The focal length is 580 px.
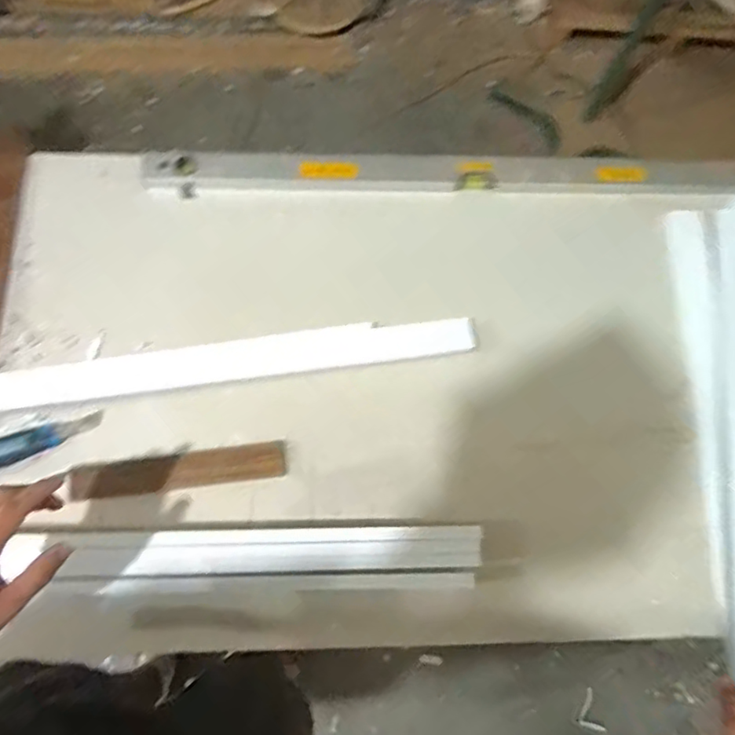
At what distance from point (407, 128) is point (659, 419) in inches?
56.03

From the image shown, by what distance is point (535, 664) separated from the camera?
140.3 centimetres

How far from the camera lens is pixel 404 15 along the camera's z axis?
77.08 inches

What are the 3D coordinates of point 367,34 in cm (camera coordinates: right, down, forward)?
(-0.1, -112.4, 194.2)

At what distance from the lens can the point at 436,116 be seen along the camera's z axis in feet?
6.260

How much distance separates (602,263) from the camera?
0.845 m

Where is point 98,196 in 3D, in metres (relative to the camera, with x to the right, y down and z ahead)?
(-0.391, -0.248, 0.838)

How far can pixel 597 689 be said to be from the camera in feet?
4.542

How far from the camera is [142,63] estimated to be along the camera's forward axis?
1872mm

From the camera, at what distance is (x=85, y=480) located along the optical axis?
72.5cm

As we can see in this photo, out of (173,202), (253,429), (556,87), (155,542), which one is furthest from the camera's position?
(556,87)

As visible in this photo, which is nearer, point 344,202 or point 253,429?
point 253,429

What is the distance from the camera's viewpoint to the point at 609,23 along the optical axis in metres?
1.844

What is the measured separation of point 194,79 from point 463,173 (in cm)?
139.3

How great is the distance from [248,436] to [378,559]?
0.757 feet

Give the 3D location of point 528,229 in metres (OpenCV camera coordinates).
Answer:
(0.242, -0.208, 0.868)

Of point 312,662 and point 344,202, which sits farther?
point 312,662

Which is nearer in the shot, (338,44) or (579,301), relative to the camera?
(579,301)

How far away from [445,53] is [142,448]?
5.843ft

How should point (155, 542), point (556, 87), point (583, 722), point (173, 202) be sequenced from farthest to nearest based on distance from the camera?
point (556, 87)
point (583, 722)
point (173, 202)
point (155, 542)

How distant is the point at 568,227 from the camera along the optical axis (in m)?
0.855

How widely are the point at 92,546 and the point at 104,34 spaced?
1924 millimetres

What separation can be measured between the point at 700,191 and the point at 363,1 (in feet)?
4.964
